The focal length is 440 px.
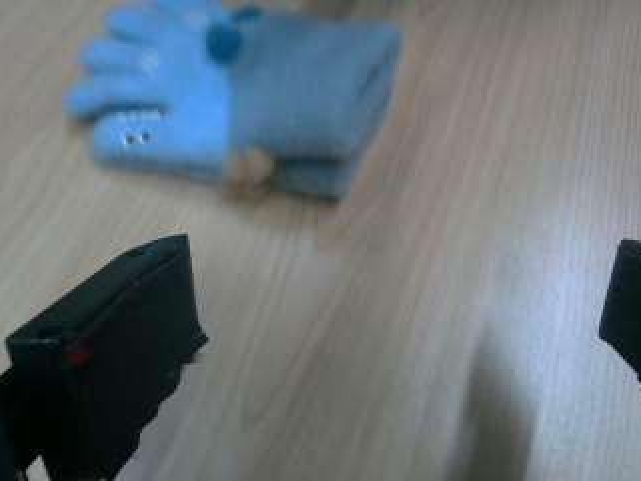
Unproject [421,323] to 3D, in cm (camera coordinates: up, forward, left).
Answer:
(-2.6, 13.3, -3.2)

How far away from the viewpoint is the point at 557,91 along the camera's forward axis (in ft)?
0.56

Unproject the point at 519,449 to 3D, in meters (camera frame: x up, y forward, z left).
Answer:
(-0.058, 0.114, -0.055)

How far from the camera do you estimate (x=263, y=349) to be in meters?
0.14

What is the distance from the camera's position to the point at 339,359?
0.13 m

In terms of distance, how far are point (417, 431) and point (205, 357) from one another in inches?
2.64

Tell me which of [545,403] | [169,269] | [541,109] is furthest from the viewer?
[541,109]

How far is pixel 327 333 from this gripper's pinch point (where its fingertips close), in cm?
3.6

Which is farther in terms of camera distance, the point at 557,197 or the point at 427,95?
the point at 427,95

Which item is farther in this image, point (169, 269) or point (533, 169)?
point (533, 169)

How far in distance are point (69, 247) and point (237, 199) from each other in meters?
0.06

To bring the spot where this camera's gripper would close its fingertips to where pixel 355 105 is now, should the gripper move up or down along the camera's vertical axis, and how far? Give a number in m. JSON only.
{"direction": "up", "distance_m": 0.050}

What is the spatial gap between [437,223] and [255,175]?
6.4cm

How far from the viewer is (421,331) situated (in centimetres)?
13.2

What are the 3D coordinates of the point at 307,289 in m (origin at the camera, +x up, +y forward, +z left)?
(-0.016, 0.143, 0.004)

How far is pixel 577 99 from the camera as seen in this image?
16.7cm

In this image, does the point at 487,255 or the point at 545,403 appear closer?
the point at 545,403

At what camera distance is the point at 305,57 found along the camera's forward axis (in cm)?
14.4

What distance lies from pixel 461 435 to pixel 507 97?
0.427 feet

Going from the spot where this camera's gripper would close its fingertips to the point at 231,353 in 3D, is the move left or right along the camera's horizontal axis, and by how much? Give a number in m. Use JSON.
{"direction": "left", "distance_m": 0.047}

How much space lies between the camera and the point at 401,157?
6.41 inches

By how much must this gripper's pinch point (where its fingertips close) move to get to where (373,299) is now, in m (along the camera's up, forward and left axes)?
(-0.011, 0.027, 0.002)

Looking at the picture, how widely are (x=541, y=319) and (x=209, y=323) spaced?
0.343 feet

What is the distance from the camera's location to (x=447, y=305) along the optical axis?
0.14 meters

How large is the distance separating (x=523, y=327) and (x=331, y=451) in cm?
6.8

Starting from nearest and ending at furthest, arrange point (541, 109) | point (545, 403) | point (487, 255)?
point (545, 403) → point (487, 255) → point (541, 109)

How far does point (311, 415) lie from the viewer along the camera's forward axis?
125mm
